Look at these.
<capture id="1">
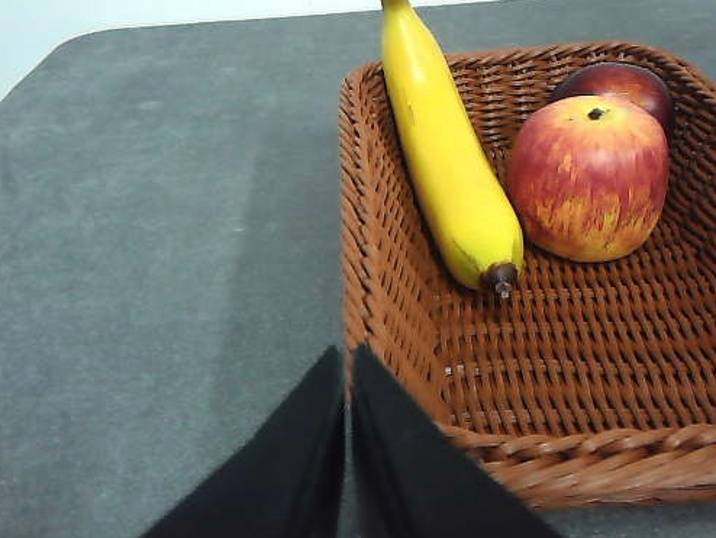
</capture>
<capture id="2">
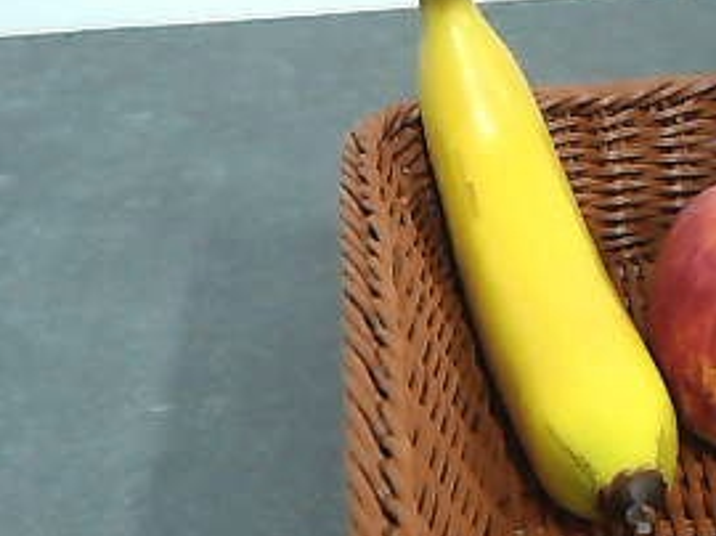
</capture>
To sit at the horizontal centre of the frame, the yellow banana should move left.
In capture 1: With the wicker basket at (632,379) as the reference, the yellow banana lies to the left in the picture.
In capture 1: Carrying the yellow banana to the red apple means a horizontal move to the right in the frame.
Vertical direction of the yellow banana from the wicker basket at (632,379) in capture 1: up
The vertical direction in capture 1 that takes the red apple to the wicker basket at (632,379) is down.
